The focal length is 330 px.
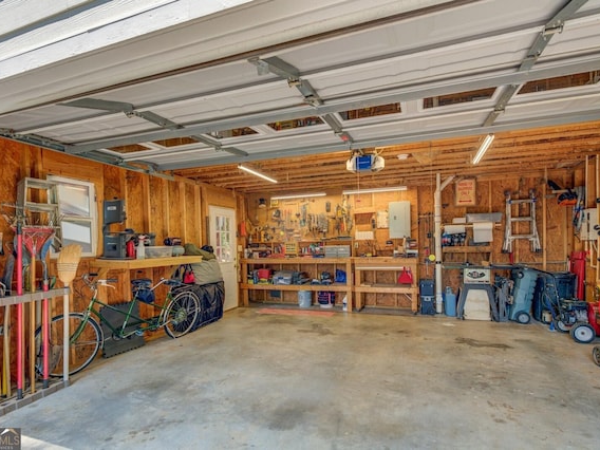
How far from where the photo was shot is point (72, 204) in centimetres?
421

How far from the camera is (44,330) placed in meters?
3.38

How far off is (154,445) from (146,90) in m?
2.65

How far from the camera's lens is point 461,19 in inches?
68.1

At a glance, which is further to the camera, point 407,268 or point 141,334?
point 407,268

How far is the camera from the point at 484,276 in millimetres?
6256

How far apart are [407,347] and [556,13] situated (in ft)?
13.5

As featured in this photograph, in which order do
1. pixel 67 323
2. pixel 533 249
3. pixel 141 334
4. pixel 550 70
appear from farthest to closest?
pixel 533 249
pixel 141 334
pixel 67 323
pixel 550 70

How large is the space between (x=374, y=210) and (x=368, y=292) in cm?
185

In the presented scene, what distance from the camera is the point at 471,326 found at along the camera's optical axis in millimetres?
5757

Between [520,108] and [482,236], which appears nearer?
[520,108]

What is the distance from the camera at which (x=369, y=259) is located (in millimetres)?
6925

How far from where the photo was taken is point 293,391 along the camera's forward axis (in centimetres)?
336

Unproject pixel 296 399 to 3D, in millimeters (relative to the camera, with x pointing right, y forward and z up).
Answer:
(-38, 3188, -1671)

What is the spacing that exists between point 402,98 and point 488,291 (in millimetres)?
5015

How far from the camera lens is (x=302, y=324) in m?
6.04

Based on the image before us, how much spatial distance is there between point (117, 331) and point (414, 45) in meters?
4.79

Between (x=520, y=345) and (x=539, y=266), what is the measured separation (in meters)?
2.66

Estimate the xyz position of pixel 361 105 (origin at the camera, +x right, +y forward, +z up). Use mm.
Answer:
(495, 2698, 966)

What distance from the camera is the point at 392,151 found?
4978 millimetres

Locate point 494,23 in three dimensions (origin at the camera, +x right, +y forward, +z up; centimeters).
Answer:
(102, 178, 106)

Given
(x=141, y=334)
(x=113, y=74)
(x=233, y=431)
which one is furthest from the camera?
(x=141, y=334)

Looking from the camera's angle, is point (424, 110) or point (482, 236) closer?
point (424, 110)
